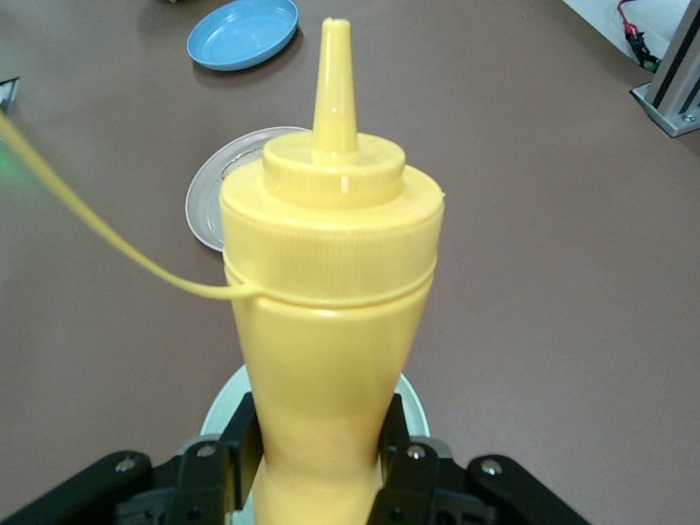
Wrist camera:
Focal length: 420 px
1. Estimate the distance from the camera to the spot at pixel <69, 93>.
75.6 cm
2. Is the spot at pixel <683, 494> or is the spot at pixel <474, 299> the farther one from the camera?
the spot at pixel <474, 299>
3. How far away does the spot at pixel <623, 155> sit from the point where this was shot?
46.0 cm
